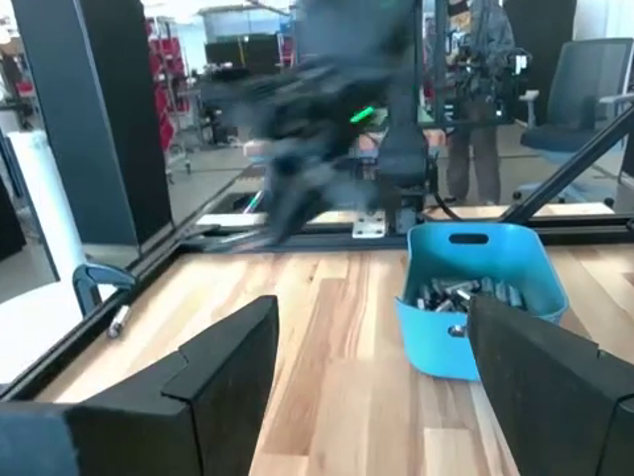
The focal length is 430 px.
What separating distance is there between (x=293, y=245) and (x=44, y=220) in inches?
80.95

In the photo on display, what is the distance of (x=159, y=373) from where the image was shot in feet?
0.216

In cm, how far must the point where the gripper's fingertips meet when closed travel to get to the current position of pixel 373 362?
32.6

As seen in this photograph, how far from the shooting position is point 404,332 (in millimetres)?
383

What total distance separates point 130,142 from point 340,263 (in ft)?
9.280

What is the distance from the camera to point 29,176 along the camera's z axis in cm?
214.3

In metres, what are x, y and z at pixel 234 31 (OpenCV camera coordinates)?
(-0.930, -2.350, 4.916)

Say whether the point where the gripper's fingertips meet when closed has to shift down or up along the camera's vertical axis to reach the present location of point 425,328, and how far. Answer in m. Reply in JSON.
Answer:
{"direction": "down", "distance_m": 0.056}

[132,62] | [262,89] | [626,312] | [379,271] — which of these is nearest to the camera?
[262,89]

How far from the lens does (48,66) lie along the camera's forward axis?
2793 mm

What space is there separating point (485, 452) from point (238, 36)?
17.466 feet

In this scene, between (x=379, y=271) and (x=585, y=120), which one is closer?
(x=379, y=271)

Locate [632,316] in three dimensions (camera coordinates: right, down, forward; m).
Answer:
(0.340, 0.085, 0.437)

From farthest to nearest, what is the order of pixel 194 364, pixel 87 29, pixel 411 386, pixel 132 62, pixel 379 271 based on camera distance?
pixel 132 62
pixel 87 29
pixel 379 271
pixel 411 386
pixel 194 364

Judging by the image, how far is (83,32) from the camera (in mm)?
2628

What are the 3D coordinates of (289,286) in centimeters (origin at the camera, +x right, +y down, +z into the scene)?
(-3.5, 6.5, 57.7)

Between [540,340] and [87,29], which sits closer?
[540,340]

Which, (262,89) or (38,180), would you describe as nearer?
(262,89)

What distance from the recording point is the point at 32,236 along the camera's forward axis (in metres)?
3.489

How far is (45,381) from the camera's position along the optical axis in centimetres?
43.4

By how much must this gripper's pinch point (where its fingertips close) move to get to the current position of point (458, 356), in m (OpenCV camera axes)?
(0.106, 0.081, 0.250)

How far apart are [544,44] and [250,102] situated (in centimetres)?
370.0

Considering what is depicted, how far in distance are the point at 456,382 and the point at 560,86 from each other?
3.309 metres

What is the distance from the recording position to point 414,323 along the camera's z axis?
0.362m

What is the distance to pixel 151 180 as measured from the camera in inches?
129.44

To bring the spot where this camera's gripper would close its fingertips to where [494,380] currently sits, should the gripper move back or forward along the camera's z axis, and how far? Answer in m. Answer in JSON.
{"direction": "back", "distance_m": 0.019}

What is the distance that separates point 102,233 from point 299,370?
10.416 feet
